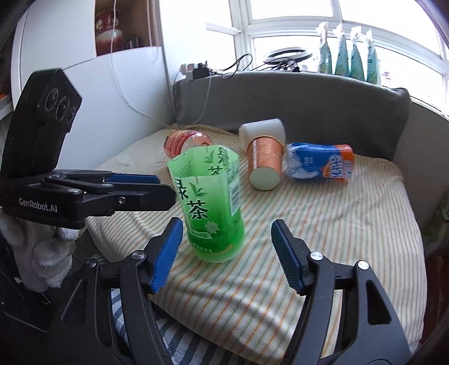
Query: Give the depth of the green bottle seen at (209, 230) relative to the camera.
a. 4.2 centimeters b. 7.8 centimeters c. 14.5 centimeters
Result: c
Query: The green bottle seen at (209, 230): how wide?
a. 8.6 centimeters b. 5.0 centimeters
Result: b
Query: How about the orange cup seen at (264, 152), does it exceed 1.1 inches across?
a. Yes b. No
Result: a
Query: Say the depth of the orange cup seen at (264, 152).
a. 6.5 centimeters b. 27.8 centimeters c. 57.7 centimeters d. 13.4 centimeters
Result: b
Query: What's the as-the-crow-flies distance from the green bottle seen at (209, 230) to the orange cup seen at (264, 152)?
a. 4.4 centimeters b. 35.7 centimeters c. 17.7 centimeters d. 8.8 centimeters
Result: c
